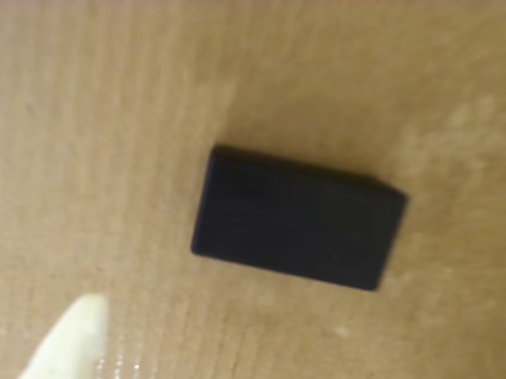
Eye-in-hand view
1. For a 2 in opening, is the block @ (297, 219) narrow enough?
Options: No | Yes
Yes
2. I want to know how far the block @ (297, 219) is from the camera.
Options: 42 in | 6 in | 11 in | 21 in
6 in
